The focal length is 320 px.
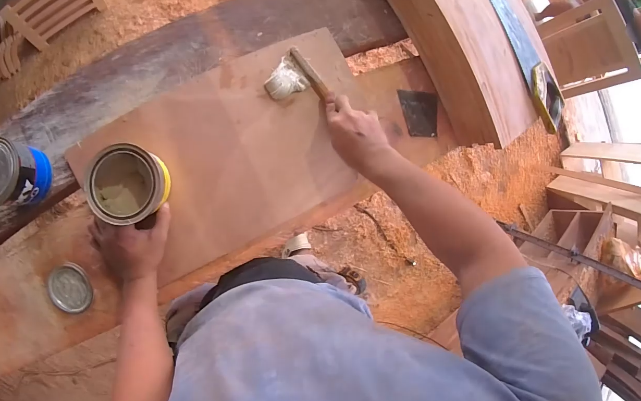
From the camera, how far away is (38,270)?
1.260 feet

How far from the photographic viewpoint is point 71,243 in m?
0.418

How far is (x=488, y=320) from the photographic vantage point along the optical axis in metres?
0.257

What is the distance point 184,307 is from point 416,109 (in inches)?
25.58

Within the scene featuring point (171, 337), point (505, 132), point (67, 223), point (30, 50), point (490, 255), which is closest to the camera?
point (490, 255)

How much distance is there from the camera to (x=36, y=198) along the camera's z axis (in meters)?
0.364

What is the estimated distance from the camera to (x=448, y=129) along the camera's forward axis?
66.3cm

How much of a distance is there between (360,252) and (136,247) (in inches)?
44.81

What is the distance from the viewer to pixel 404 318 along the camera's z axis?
59.27 inches

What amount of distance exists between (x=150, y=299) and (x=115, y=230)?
0.116 m

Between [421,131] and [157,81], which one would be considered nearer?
[157,81]

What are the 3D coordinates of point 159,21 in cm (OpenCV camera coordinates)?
(-68.8, -83.2, 115.0)

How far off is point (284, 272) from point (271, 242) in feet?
0.186

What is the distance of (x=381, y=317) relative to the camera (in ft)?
4.905

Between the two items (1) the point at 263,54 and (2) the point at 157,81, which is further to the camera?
(1) the point at 263,54

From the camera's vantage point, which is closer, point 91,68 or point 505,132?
point 91,68

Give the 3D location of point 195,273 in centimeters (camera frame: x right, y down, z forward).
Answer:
(-20.8, 12.3, 50.1)

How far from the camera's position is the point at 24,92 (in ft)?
3.069

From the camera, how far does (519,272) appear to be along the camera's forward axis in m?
0.274

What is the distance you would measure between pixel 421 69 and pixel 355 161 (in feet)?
1.038

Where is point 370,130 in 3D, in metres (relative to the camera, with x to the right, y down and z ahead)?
(0.083, -0.111, 0.500)

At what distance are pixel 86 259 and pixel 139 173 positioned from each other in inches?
7.72

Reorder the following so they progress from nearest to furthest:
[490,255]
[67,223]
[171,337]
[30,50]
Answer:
[490,255] < [67,223] < [171,337] < [30,50]
